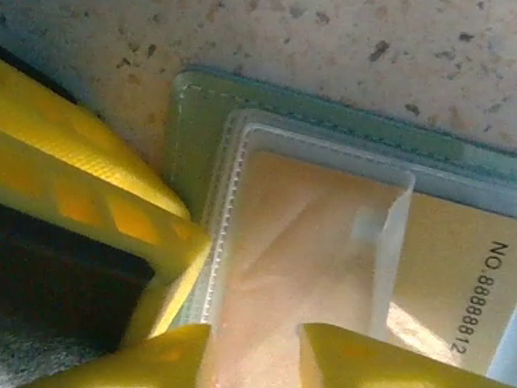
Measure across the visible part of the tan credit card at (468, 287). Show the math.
Physical size ~ 2.2 cm
Edges: (399, 268), (516, 301)
Size in the image = sqrt((516 - 399)**2 + (301 - 268)**2) = 122 px
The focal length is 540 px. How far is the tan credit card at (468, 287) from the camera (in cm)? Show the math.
Depth = focal length * physical size / size in the image = 540 * 2.2 / 122 = 9.7 cm
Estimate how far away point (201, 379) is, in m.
0.08
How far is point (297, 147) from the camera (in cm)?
10.4
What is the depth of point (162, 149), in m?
0.12
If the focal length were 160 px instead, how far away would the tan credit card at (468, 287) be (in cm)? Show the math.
Depth = focal length * physical size / size in the image = 160 * 2.2 / 122 = 2.9 cm
